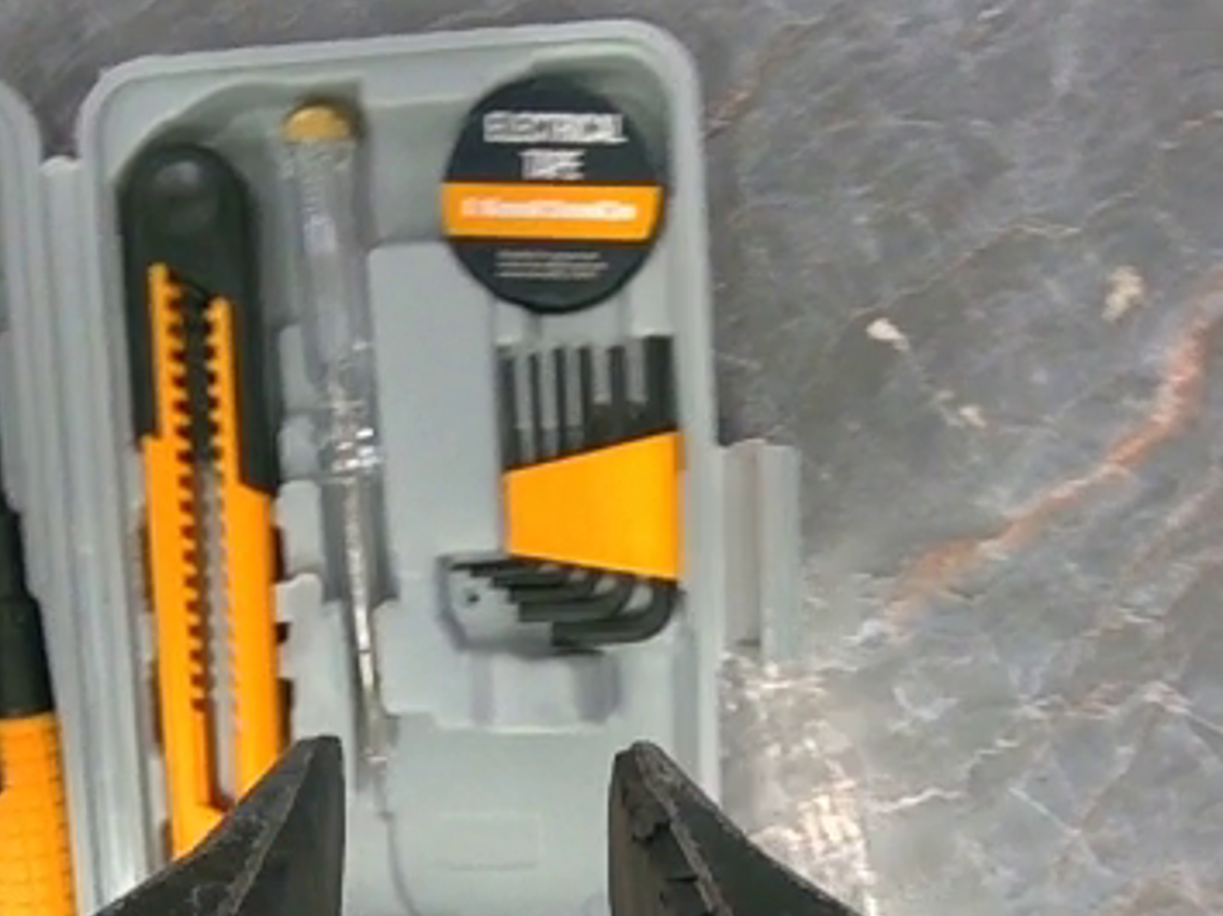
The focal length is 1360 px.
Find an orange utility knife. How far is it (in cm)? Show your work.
Location: (202, 399)
Opposite edges: (147, 502), (275, 493)
Span in pixels = √((275 - 147)² + (502 - 493)²) = 128 px
Real span ≈ 2.6 cm
Depth = focal length · real span / span in pixels = 1360 · 2.6 / 128 = 27.6 cm
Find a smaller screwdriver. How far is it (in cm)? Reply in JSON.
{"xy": [8, 675], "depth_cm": 28.1}
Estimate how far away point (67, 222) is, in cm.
26.8
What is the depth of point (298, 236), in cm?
27.3
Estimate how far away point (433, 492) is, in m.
0.27
